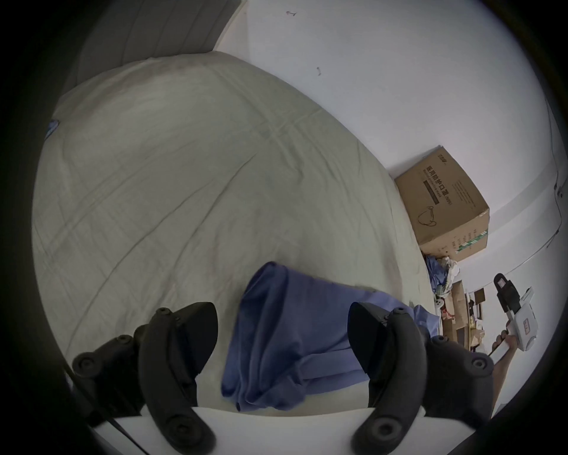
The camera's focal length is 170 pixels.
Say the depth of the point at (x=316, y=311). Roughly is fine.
19 centimetres from the camera.

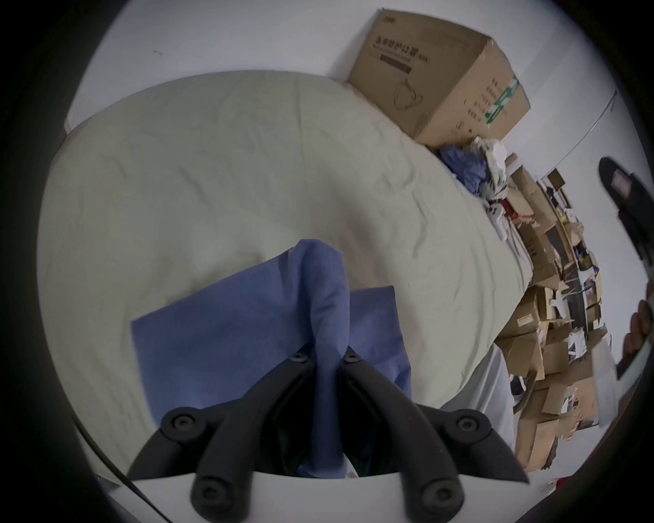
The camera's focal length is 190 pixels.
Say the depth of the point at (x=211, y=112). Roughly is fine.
30 centimetres from the camera.

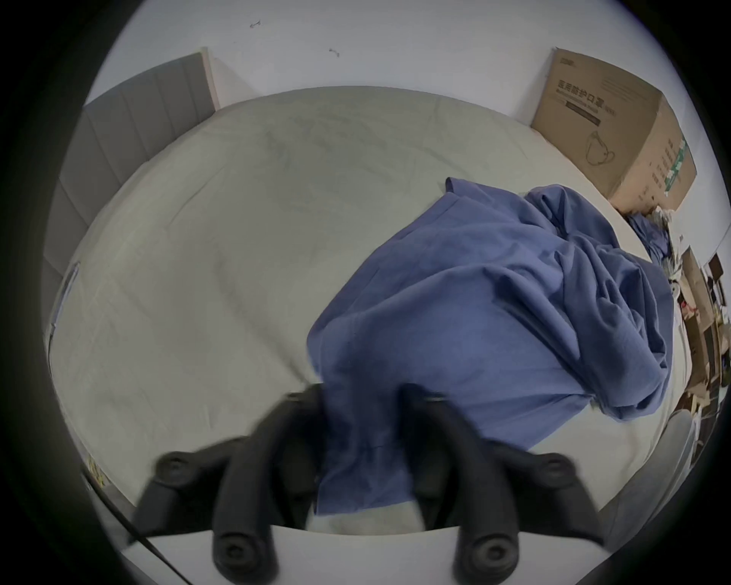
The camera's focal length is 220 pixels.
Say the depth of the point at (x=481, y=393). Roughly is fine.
13 centimetres from the camera.

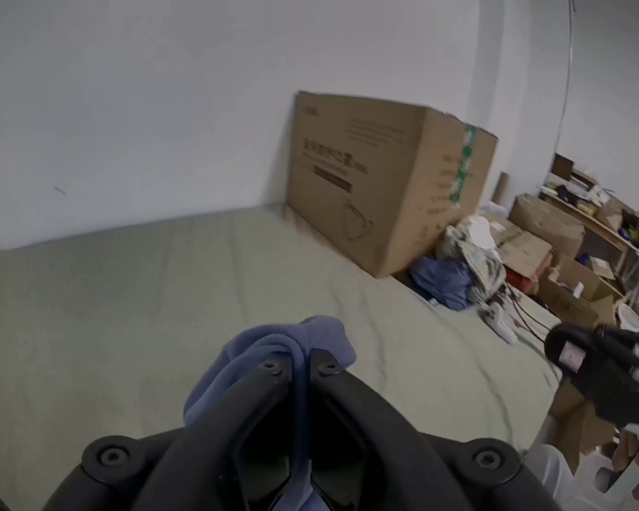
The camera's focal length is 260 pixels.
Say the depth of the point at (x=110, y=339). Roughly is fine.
41 centimetres from the camera.

